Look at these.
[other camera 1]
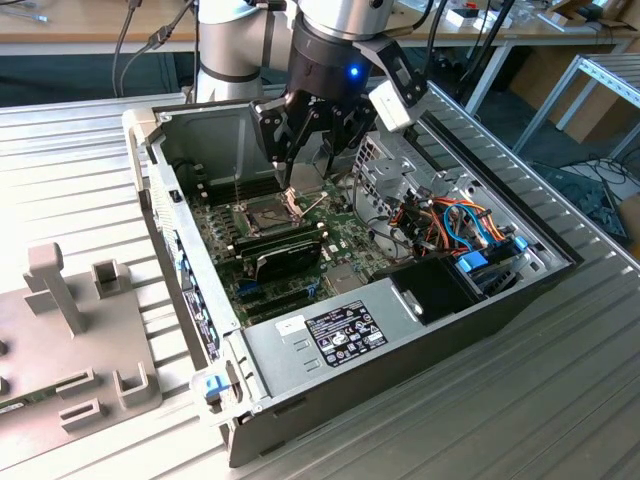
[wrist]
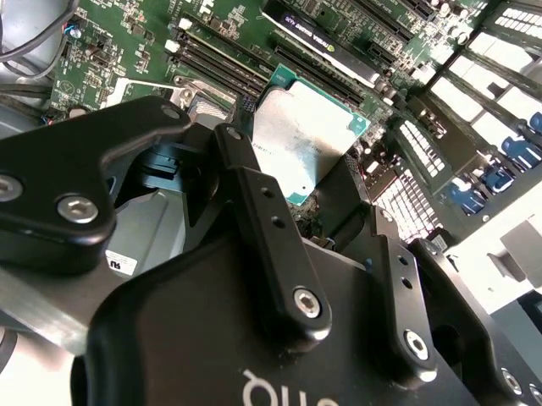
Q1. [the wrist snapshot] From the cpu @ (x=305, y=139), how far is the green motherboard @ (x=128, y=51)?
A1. 214 millimeters

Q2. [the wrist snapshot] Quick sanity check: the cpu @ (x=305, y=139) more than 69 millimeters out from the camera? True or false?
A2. true

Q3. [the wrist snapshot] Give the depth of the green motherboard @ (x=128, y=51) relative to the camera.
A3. 281 millimeters

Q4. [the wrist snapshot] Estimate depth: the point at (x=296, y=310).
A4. 64 millimeters

